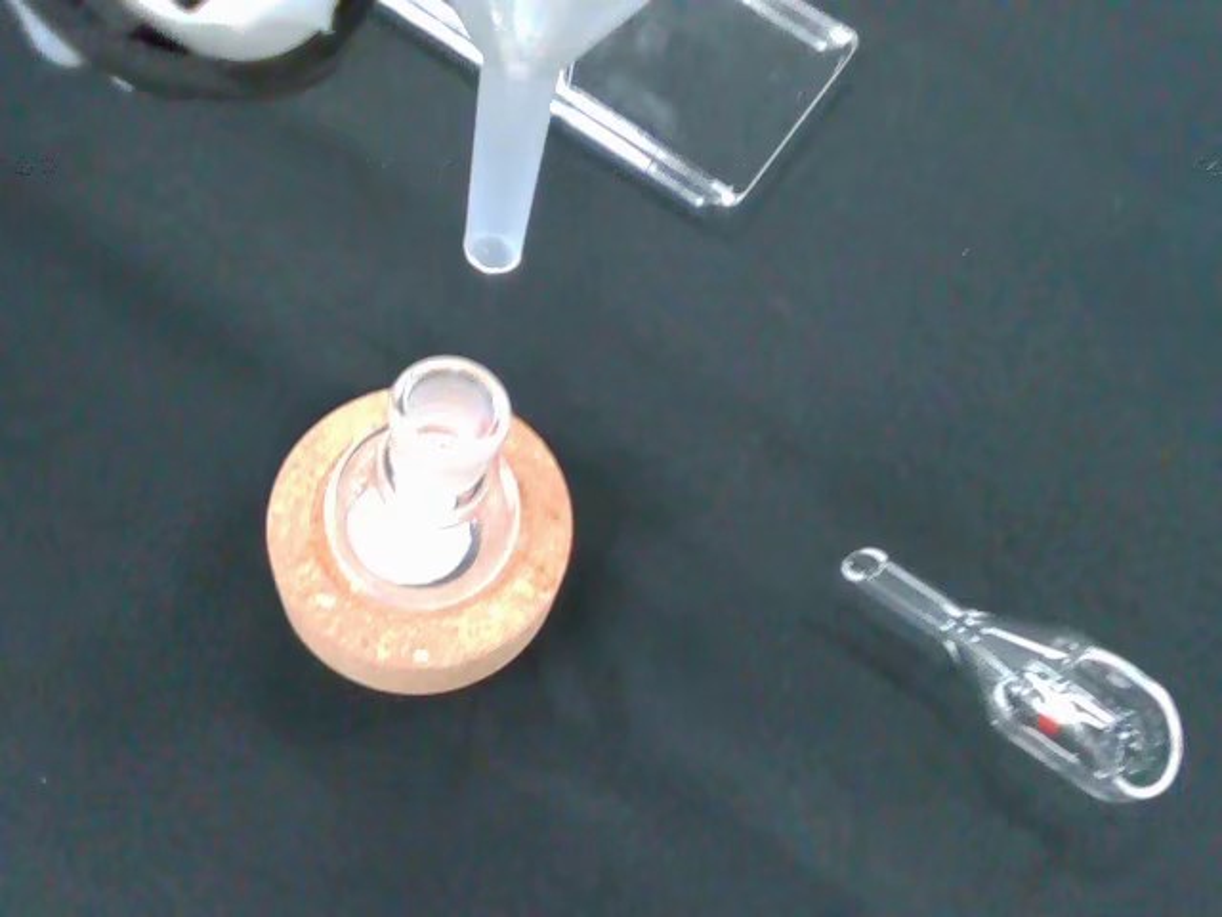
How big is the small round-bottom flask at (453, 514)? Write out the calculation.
Actual size ≈ 8.0 cm
Endpoints: (292, 622), (548, 452)
Apparent size = √((548 - 292)² + (622 - 452)²) = 307 px
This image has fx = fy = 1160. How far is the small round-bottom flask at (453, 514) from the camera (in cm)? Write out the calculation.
Depth = focal length × actual size / apparent size = 1160 × 8.0 / 307 = 30.2 cm
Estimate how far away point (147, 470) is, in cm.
32.7
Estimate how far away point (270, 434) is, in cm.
33.8
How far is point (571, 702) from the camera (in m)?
0.323
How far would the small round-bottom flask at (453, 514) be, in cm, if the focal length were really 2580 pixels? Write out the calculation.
Depth = focal length × actual size / apparent size = 2580 × 8.0 / 307 = 67.2 cm
